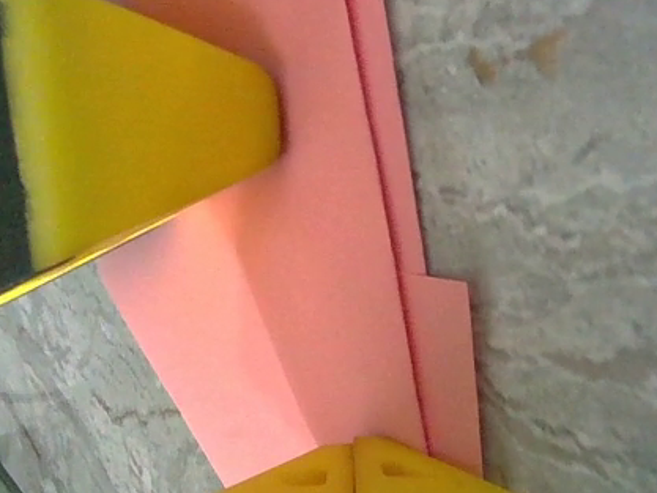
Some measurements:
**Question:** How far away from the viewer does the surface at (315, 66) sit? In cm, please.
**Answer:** Around 8.9 cm.

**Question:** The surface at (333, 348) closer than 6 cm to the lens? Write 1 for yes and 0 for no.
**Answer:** 0

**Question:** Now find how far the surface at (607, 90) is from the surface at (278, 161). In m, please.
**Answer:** ~0.052 m

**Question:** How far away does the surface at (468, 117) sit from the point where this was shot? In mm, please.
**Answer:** Close to 74 mm.

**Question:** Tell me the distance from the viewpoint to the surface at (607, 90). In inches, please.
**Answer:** Depth: 2.4 in.

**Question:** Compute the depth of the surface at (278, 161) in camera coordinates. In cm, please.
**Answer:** Close to 9.9 cm.

